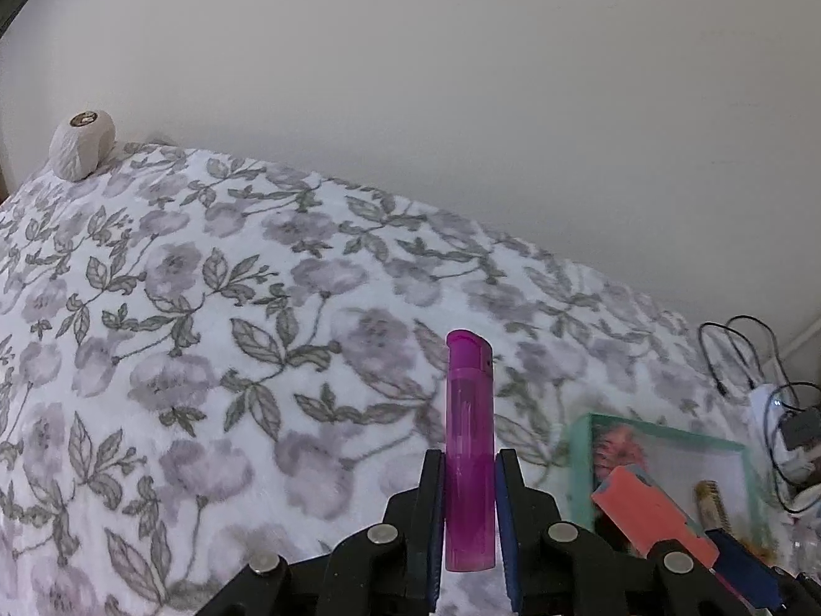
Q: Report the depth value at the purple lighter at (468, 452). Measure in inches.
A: Looks like 4.7 in.
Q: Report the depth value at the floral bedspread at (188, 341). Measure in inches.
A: Looks like 9.6 in.
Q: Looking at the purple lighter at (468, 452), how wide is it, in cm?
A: It's about 1.6 cm across.
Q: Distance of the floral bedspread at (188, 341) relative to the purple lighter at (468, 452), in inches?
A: Estimated: 10.1 in.
